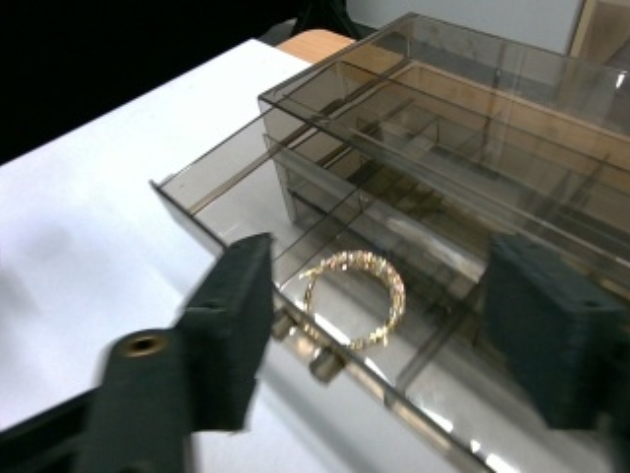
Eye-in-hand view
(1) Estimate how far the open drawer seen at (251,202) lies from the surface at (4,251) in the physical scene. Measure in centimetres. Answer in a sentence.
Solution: The distance is about 21 centimetres.
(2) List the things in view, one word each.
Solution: Bracelet, drawer, organizer, table, gripper
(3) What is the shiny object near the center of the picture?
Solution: A gold bracelet
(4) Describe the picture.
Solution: A robot gripper is positioned at an open, see-through drawer of a tinted plastic organizer on a white table, with a sparkly gold bracelet inside the drawer.
